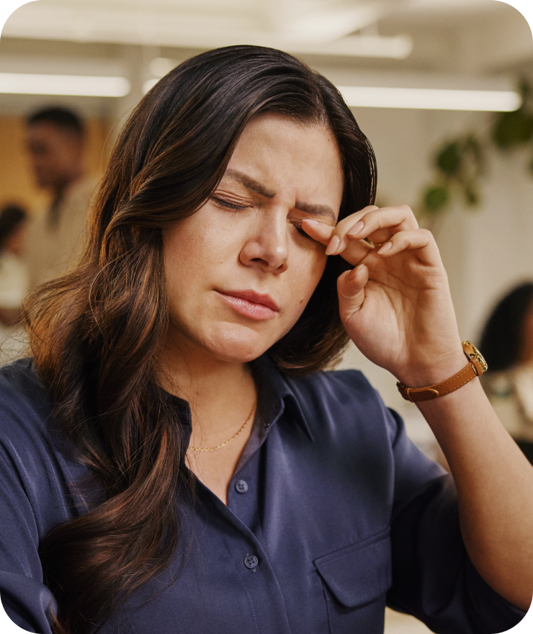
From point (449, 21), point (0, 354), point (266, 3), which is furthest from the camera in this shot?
point (449, 21)

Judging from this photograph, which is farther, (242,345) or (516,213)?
(516,213)

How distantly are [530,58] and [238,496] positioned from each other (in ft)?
15.3

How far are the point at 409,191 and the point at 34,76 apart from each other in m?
3.12

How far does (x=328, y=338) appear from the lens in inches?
54.0

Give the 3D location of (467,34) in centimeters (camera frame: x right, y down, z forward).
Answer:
(166, -233, 520)

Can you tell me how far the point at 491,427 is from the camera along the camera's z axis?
1.14 metres

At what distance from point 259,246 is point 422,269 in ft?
1.08

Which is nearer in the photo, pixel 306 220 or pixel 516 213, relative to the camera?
pixel 306 220

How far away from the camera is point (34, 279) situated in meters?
4.01

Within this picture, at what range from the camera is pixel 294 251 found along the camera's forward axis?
111 cm

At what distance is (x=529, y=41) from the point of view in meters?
4.48

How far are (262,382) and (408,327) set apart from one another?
1.04 feet

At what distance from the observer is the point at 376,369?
17.5 ft

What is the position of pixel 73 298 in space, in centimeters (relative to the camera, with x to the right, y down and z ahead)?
(-34, -3, 111)

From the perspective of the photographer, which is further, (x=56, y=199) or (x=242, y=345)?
(x=56, y=199)

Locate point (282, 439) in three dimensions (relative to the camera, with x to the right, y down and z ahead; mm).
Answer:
(32, 240, 1242)

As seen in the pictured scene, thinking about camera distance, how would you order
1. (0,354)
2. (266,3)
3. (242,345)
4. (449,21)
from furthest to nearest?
1. (449,21)
2. (266,3)
3. (0,354)
4. (242,345)

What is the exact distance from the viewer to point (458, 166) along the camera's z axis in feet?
16.4

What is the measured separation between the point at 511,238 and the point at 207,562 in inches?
190

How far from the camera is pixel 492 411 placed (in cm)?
115

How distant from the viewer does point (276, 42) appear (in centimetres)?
418

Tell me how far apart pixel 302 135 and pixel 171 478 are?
0.63 metres
